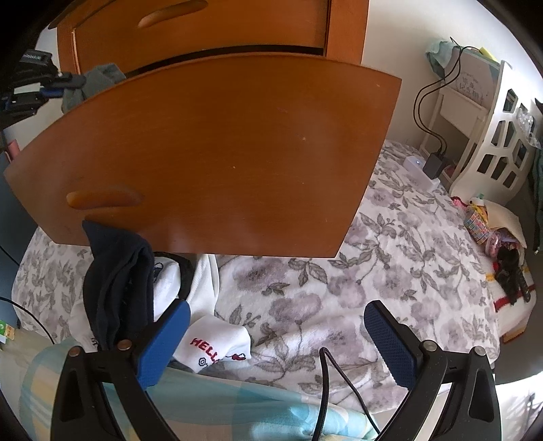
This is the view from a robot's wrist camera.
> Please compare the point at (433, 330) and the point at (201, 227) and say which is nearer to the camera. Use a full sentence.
When the point at (433, 330) and the point at (201, 227) are compared by distance to the camera, the closer is the point at (201, 227).
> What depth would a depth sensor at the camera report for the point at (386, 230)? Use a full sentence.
The distance from the camera to the point at (386, 230) is 13.8 inches.
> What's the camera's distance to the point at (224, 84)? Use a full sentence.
The depth of the point at (224, 84) is 2.7 inches.
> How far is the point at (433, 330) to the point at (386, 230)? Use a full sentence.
Between the point at (433, 330) and the point at (386, 230), the distance is 8.0 inches.
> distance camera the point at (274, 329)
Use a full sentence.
In this image, the depth of the point at (274, 329) is roughly 9.9 inches.
